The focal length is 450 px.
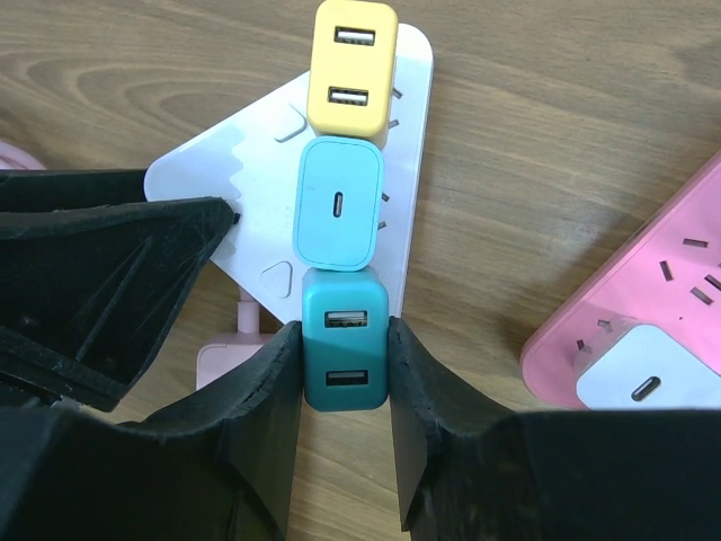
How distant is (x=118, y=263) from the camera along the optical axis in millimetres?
149

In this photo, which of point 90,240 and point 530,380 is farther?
point 530,380

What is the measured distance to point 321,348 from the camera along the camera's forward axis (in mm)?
130

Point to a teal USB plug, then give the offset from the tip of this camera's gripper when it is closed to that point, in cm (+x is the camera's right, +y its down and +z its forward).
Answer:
(346,358), offset (0.0, 0.6, -1.9)

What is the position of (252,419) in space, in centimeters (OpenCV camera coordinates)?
(-2.1, 2.7, 8.3)

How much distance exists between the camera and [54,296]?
0.135 metres

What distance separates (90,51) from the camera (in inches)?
9.68

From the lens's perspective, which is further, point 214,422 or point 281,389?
point 281,389

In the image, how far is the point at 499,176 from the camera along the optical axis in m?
0.203

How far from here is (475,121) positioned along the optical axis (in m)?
0.203

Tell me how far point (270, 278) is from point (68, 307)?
2.94 inches

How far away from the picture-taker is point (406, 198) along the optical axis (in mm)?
174

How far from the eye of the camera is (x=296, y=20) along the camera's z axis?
0.217 metres

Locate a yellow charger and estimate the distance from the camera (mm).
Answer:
(353, 69), 133 mm

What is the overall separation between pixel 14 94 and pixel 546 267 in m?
0.314

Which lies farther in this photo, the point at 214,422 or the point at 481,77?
the point at 481,77

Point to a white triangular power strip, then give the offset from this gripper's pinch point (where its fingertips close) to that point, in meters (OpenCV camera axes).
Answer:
[214,169], offset (-0.057, -0.063, 0.036)

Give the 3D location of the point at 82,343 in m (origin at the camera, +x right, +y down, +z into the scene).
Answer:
(-0.091, 0.023, 0.143)

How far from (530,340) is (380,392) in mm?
83

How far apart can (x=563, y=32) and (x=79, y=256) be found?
0.685 feet

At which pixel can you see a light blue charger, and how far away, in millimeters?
(338, 204), 142 millimeters
